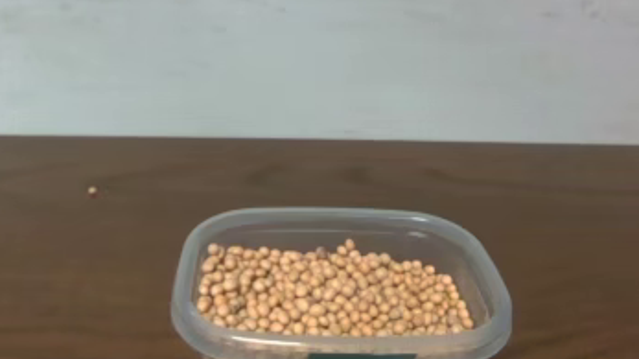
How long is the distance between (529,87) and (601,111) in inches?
3.34

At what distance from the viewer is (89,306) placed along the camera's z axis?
0.366 m

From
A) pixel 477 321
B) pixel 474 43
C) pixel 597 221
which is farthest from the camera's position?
pixel 474 43

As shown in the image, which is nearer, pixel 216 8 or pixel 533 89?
pixel 216 8

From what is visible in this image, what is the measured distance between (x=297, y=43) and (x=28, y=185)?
0.278 meters

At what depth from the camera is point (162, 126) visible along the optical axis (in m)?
0.606

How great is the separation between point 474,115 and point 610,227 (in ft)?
0.611

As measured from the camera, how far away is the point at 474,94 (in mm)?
620

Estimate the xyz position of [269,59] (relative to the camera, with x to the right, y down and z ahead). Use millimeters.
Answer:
(-49, -114, 586)

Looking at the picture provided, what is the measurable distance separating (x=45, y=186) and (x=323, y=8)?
298mm

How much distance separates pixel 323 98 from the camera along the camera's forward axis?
1.994ft

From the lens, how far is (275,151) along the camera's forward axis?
590mm

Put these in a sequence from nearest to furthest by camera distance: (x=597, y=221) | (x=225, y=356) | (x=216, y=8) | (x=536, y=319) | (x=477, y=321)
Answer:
(x=225, y=356) < (x=477, y=321) < (x=536, y=319) < (x=597, y=221) < (x=216, y=8)

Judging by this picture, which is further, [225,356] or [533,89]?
[533,89]

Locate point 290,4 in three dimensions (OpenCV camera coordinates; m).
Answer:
(-0.028, -0.161, 0.567)

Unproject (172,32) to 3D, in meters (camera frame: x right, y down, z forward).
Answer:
(-0.139, -0.138, 0.567)

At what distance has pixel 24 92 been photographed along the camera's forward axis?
1.896 ft

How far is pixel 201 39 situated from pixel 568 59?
35.7 cm

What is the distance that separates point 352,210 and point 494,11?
0.335 metres

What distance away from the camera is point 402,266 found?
326mm

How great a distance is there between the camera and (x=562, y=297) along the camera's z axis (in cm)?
40.7

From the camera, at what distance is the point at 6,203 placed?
474 mm
